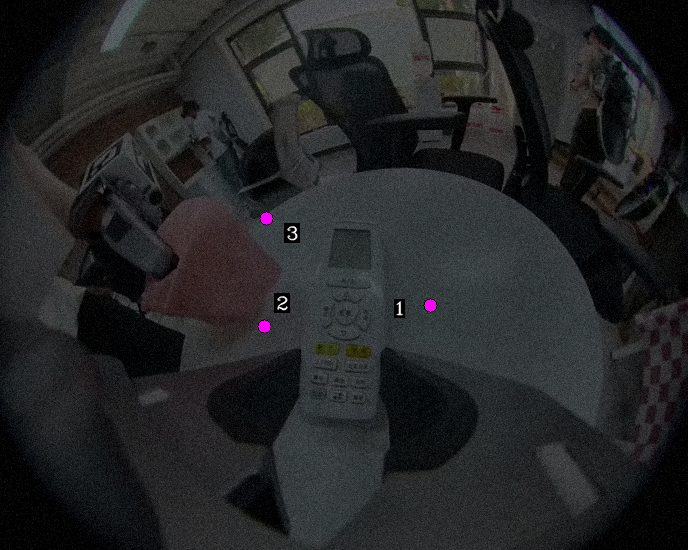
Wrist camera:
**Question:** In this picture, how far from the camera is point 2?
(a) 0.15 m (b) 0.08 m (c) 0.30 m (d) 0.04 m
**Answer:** (a) 0.15 m

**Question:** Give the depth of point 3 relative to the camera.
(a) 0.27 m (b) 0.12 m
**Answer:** (a) 0.27 m

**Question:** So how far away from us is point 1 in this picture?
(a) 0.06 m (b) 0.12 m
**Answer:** (b) 0.12 m

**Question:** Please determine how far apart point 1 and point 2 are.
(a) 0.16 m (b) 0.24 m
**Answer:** (a) 0.16 m

